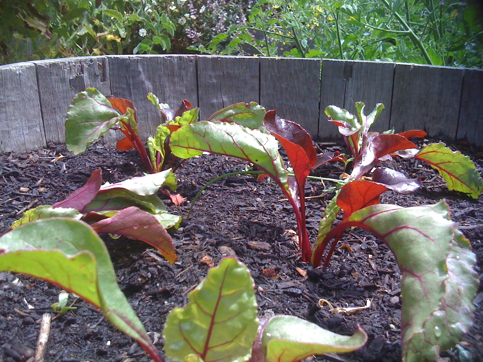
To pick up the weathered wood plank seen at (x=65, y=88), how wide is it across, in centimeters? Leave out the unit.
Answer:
10.7
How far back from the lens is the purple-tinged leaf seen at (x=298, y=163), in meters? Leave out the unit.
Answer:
0.487
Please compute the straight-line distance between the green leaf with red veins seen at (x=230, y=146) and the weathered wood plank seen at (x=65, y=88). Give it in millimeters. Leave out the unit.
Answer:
365
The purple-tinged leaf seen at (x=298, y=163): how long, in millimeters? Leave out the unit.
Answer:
132
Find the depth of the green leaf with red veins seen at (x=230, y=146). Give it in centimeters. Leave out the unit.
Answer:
49.2
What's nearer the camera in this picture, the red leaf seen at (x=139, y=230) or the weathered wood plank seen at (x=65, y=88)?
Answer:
red leaf
